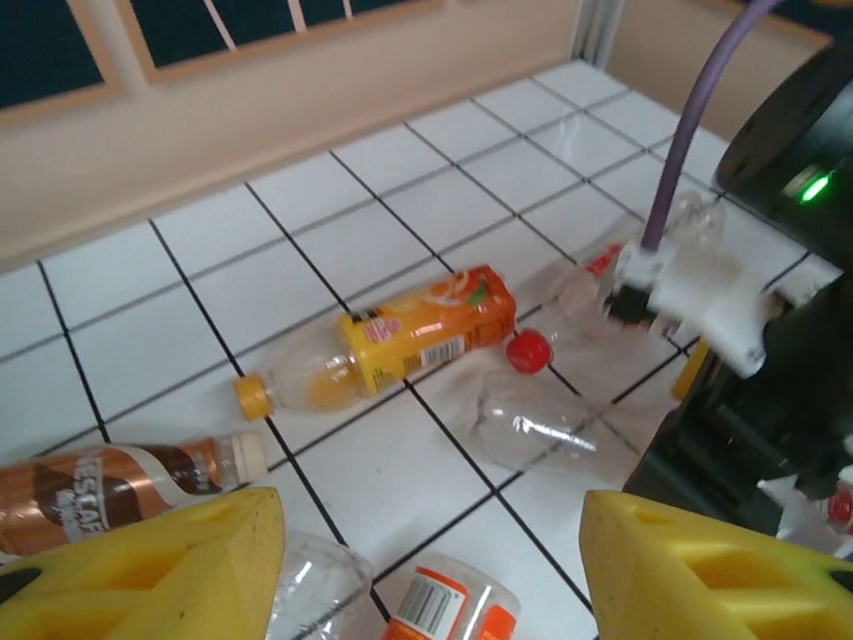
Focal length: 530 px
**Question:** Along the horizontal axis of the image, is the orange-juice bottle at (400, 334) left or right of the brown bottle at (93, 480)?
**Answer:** Right

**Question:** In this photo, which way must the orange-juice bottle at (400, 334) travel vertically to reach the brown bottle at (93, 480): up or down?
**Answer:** Down

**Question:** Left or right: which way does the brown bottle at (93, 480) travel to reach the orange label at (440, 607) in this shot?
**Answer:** Right

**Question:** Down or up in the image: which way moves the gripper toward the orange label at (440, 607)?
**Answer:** Down

